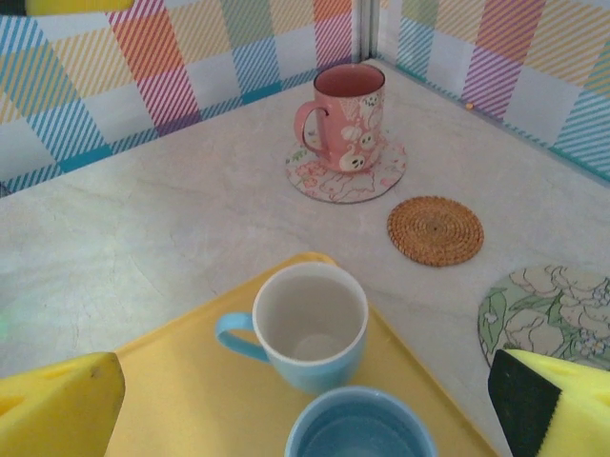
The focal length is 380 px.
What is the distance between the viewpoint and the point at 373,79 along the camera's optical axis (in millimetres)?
467

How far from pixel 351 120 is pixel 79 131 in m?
0.465

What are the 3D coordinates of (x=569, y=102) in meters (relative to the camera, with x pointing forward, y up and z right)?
(0.491, 0.169, 0.356)

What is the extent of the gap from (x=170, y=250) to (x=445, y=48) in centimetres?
55.1

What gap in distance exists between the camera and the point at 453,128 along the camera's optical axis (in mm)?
569

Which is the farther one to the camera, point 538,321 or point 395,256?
point 395,256

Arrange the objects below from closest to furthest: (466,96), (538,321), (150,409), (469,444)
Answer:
(469,444), (150,409), (538,321), (466,96)

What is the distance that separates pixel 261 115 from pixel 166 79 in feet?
0.573

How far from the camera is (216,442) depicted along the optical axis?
309 millimetres

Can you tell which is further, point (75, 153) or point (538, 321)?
point (75, 153)

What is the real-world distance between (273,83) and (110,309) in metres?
0.534

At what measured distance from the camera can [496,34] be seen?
0.541 meters

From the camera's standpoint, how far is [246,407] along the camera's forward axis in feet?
1.069

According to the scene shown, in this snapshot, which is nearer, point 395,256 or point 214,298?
point 214,298

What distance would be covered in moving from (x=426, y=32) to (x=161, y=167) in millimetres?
507

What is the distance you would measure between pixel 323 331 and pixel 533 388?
284mm

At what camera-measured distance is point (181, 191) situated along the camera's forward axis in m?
0.531

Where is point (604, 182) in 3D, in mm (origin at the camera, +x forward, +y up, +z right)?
(479, 61, 393)

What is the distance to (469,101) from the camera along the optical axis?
2.065 feet

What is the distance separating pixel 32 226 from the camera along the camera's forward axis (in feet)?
1.682

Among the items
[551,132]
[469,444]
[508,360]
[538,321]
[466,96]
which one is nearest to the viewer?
[508,360]

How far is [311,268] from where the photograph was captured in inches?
11.60

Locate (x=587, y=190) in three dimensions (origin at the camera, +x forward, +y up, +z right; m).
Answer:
(0.458, 0.048, 0.354)
